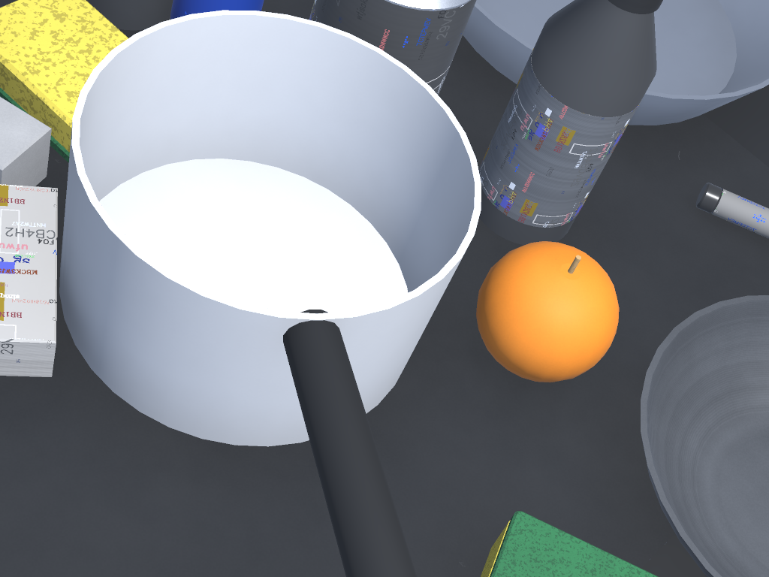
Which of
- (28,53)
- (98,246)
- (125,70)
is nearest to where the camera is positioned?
(98,246)

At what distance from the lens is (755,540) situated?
62.0cm

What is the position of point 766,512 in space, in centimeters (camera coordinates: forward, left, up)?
(63.2, -17.5, -10.2)

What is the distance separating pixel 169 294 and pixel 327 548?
12.9 cm

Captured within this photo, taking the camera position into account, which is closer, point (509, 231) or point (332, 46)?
point (332, 46)

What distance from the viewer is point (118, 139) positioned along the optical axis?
2.042 ft

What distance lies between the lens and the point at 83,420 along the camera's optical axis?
57.4 centimetres

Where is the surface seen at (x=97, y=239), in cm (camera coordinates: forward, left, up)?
(53.1, 11.0, 1.9)

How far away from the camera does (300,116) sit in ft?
2.159

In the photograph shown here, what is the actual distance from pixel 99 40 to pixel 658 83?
326 mm

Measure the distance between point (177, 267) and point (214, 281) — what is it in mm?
18

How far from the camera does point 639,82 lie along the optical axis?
0.624 m

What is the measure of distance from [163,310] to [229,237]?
0.129m

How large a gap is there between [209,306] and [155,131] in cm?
15.8

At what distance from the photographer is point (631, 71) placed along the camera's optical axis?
619 millimetres

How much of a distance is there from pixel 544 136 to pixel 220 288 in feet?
0.547

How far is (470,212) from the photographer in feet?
1.896

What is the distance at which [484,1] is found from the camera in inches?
31.89

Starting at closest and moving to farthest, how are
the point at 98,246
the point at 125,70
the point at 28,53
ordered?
the point at 98,246 → the point at 125,70 → the point at 28,53

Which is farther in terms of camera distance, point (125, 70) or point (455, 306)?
point (455, 306)

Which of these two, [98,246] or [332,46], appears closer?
[98,246]

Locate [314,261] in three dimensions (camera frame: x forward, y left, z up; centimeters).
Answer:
(65.4, 3.3, 1.3)

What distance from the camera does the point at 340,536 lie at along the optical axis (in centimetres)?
45.3
